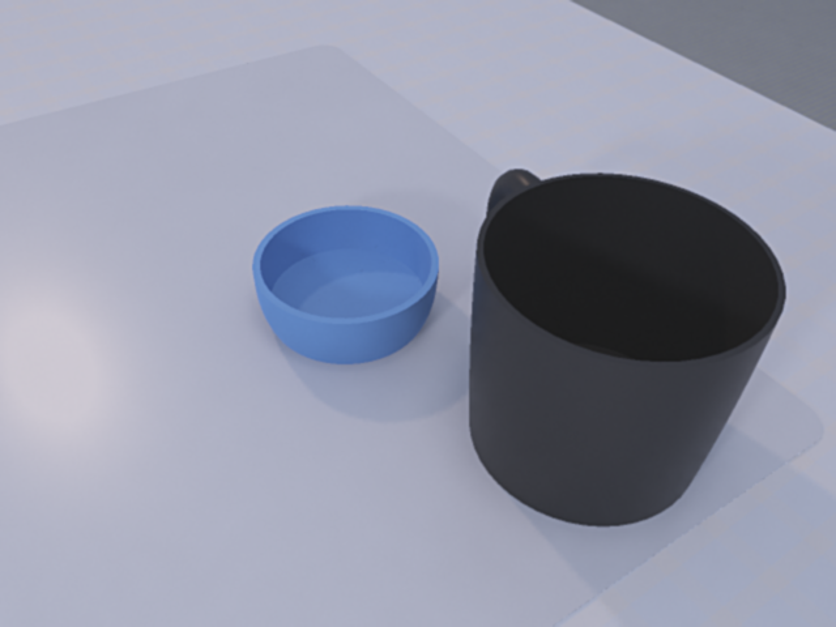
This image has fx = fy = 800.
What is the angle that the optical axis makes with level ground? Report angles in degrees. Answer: 43 degrees.
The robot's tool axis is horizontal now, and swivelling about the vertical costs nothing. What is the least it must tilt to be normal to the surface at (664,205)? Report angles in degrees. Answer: 0 degrees.
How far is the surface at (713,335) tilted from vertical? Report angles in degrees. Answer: 3 degrees.
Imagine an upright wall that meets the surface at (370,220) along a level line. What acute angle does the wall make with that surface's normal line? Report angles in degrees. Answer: 89 degrees.
